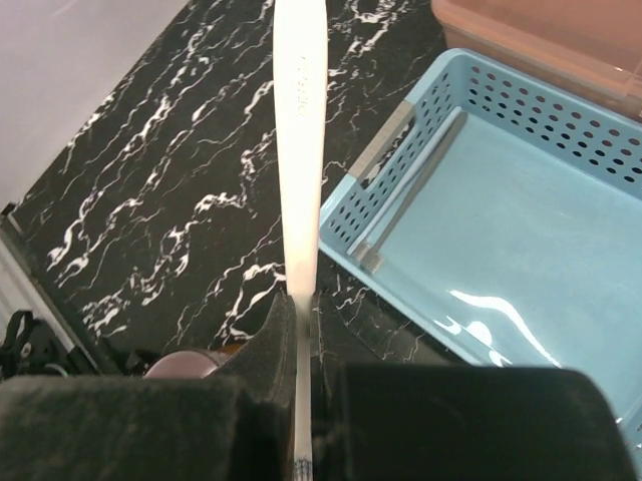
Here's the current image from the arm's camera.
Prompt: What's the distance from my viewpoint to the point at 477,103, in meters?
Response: 0.414 meters.

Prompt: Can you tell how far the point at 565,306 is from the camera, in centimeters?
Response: 36.8 centimeters.

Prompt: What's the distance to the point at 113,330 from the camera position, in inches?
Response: 19.7 inches.

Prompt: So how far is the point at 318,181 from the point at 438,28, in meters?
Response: 0.427 meters.

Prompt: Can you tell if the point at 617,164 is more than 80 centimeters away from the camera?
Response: No.

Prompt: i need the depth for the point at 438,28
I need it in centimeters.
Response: 47.8 centimeters.

